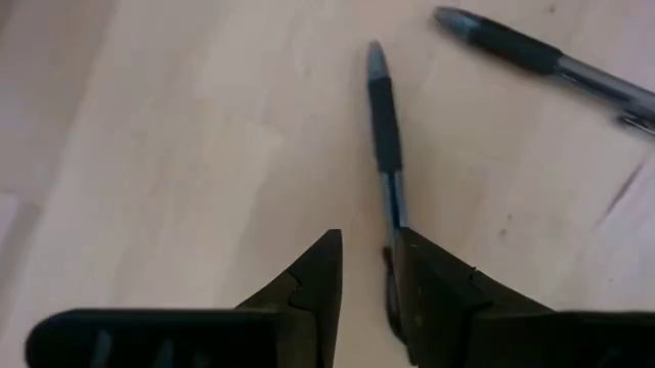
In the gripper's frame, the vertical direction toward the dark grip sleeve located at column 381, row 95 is up.
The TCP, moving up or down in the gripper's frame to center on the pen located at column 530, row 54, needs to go 6 centimeters up.
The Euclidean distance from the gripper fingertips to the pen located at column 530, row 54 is 11 centimeters.
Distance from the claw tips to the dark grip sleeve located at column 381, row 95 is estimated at 7 centimeters.
